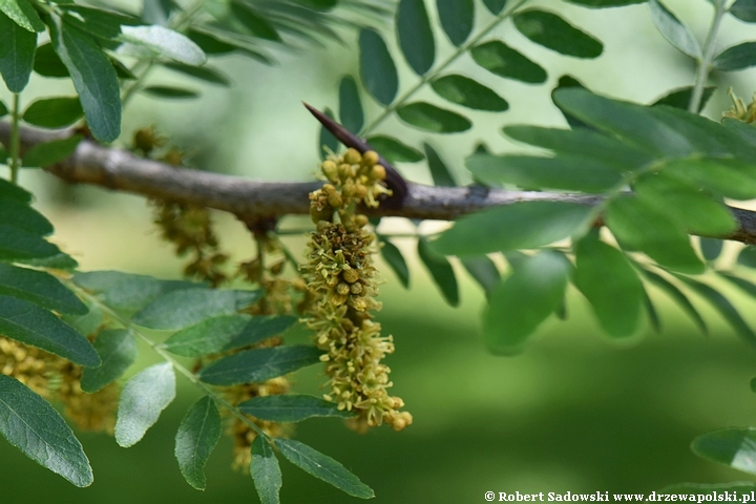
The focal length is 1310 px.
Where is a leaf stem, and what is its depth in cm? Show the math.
Pixel: (15, 140)
Opposite edges: (15, 92), (15, 183)
Apparent span = 183 - 92 = 91 px
Real span: about 1.9 cm
Depth = focal length * real span / apparent span = 1310 * 1.9 / 91 = 27.4 cm
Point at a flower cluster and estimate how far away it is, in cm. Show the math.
Pixel: (351, 292)
Opposite edges: (338, 158), (363, 431)
Apparent span = sqrt((363 - 338)^2 + (431 - 158)^2) = 274 px
Real span: about 5.1 cm
Depth = focal length * real span / apparent span = 1310 * 5.1 / 274 = 24.4 cm
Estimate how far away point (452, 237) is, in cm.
19.2
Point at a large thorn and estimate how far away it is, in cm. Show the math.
Pixel: (362, 149)
Opposite edges: (302, 102), (405, 195)
Apparent span = sqrt((405 - 302)^2 + (195 - 102)^2) = 139 px
Real span: about 2.7 cm
Depth = focal length * real span / apparent span = 1310 * 2.7 / 139 = 25.4 cm
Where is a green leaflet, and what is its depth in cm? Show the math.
Pixel: (512, 227)
Opposite edges: (433, 244), (588, 212)
Apparent span = sqrt((588 - 433)^2 + (244 - 212)^2) = 158 px
Real span: about 2.3 cm
Depth = focal length * real span / apparent span = 1310 * 2.3 / 158 = 19.1 cm
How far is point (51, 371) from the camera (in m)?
0.27
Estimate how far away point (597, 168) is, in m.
0.20
